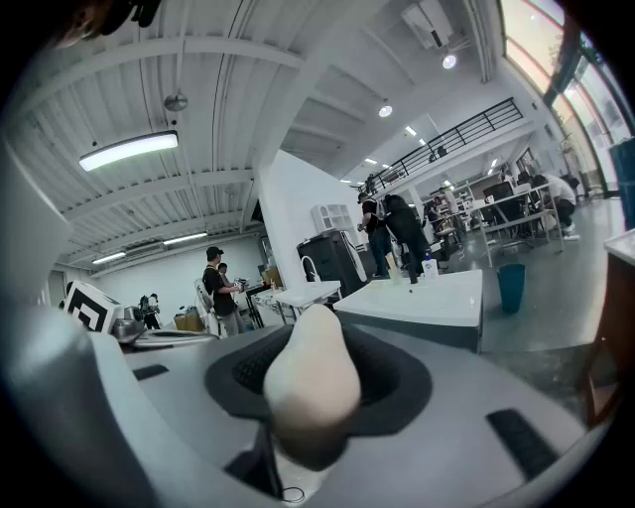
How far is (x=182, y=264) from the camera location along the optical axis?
3.50 metres

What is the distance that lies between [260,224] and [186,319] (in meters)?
3.32

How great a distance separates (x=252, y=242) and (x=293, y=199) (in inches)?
94.83

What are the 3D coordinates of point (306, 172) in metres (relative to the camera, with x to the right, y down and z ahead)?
(-0.303, -2.025, 3.542)

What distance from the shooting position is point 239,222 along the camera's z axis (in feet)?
13.47

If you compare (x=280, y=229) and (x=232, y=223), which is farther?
(x=232, y=223)

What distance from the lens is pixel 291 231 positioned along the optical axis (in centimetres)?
199.8

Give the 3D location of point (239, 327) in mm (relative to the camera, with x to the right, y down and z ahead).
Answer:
(-1205, 1178, 1999)

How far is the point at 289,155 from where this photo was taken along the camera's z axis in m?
3.40

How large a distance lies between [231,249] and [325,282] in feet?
13.08

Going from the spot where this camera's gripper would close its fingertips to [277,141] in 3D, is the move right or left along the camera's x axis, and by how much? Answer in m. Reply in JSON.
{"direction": "left", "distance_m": 0.502}

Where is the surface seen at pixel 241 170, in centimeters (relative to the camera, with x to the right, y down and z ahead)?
(-129.4, -138.0, 219.0)

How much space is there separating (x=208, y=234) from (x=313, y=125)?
5243 millimetres

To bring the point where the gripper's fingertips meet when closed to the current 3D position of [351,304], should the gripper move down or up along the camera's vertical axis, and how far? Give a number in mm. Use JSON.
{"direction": "down", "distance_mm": 236}

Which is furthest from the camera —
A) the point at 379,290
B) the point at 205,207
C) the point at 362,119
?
the point at 362,119

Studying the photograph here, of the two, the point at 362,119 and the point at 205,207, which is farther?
the point at 362,119

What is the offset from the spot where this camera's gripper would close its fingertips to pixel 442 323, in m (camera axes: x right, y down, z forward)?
(0.395, 0.174, 0.255)

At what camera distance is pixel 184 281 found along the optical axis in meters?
3.45

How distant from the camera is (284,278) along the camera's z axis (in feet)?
6.50

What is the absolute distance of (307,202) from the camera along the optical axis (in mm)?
3307

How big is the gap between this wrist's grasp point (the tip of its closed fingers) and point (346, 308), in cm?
72.1

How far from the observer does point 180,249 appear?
351.2cm

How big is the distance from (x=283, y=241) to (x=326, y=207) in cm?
177.8

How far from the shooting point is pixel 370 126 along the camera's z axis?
190.10 inches

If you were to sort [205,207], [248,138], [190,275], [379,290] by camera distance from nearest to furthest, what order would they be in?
[379,290] < [248,138] < [205,207] < [190,275]

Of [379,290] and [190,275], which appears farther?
[190,275]

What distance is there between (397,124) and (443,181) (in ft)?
8.73
